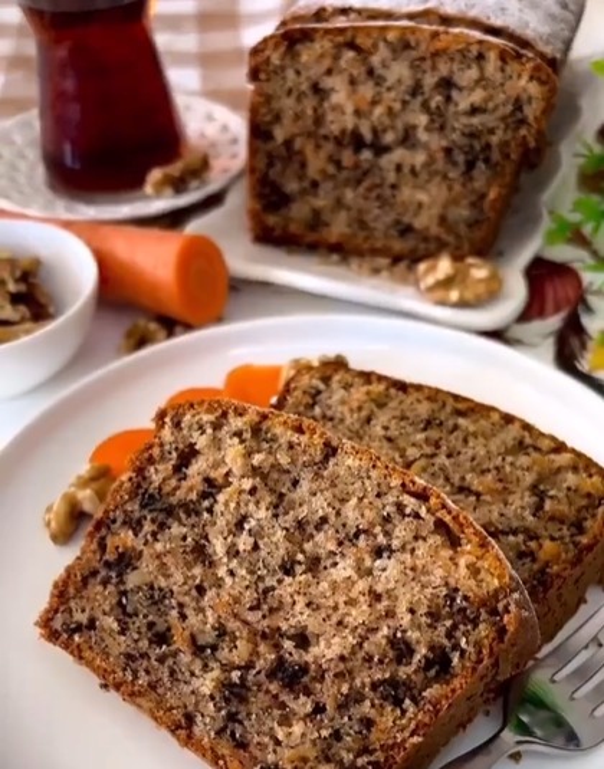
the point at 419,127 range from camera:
618 millimeters
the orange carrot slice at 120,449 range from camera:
557 millimeters
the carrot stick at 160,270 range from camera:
612 millimeters
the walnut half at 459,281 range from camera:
613 millimeters
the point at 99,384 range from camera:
574 millimeters
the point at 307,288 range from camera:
622 millimeters
